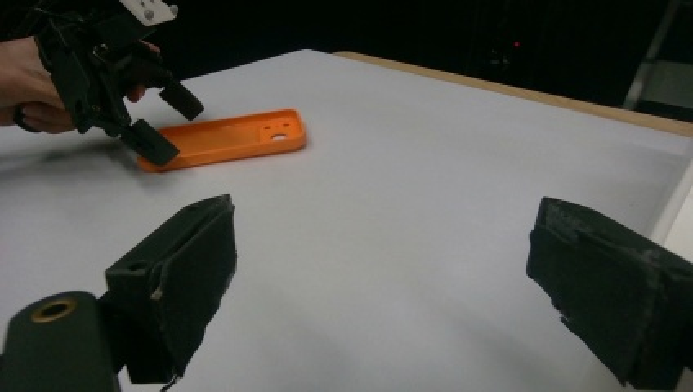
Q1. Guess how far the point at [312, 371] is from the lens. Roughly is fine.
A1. 163 mm, roughly.

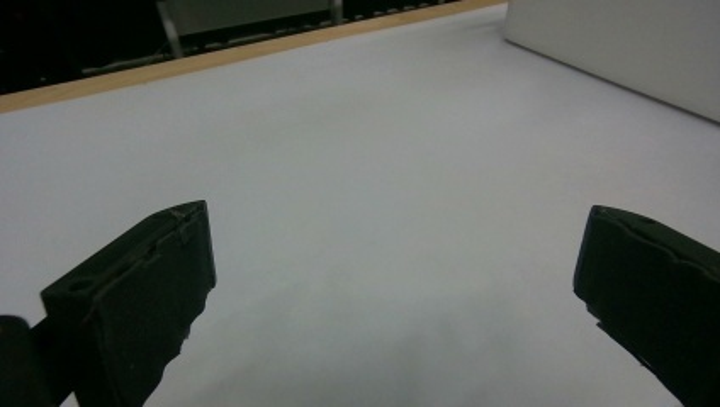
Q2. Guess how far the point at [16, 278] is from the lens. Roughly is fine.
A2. 189 mm, roughly.

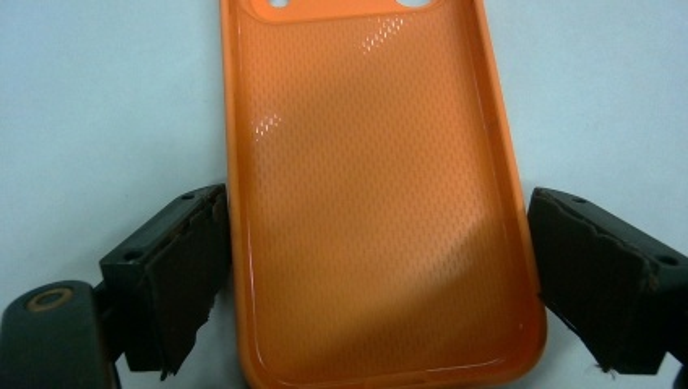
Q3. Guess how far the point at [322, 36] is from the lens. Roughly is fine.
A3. 99 mm, roughly.

